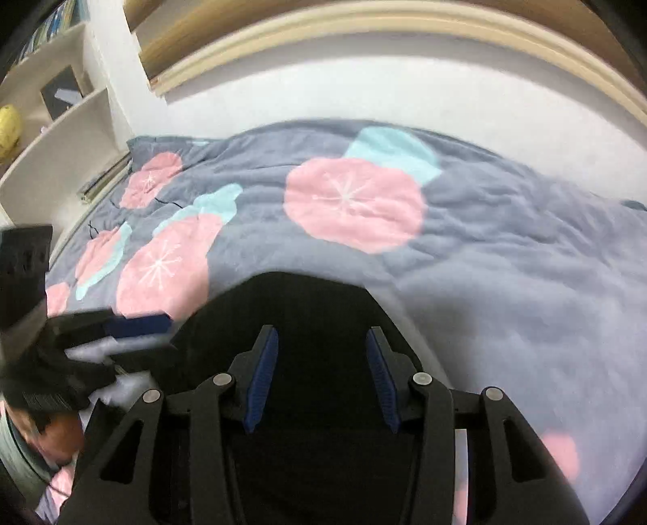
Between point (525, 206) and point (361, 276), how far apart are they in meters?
0.249

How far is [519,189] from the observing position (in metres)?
0.256

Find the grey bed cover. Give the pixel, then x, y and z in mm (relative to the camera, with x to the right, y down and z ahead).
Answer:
(505, 263), at (201, -6, 220)

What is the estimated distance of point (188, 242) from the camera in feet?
1.099

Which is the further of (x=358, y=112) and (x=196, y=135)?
(x=196, y=135)

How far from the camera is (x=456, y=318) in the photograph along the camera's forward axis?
0.208 meters

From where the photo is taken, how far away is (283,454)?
147 millimetres

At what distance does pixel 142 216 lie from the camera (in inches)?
17.59

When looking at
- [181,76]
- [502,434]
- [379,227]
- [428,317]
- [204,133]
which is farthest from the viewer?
[204,133]

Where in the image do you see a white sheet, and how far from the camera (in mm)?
(364,89), 352 mm

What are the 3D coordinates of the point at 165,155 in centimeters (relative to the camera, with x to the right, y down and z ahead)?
(-46.7, -34.0, 58.5)

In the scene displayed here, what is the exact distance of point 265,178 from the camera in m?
0.377

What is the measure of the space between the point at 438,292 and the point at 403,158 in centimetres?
21.6

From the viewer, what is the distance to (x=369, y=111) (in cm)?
38.6

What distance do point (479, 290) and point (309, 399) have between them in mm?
191

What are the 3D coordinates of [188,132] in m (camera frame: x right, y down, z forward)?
(-0.389, -0.399, 0.574)

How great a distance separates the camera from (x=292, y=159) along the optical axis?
384 millimetres

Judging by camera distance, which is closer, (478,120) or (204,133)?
(478,120)

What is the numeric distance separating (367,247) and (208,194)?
29.8 centimetres
